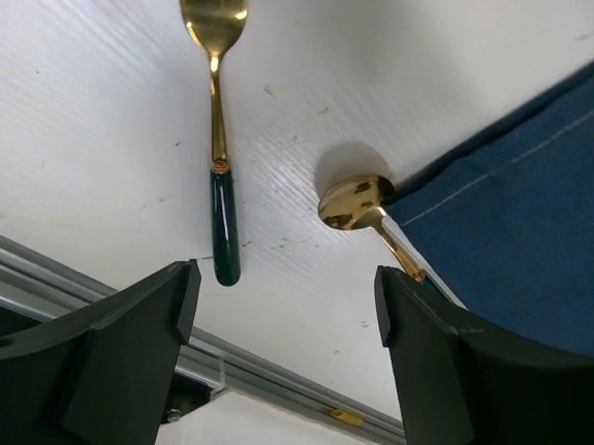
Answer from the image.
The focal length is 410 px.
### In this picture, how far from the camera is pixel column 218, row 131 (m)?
About 0.181 m.

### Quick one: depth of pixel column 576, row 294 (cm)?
About 28.0 cm.

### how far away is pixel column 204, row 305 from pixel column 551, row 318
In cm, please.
About 25.4 cm.

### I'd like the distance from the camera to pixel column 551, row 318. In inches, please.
About 11.7 in.

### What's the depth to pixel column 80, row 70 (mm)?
About 162 mm.

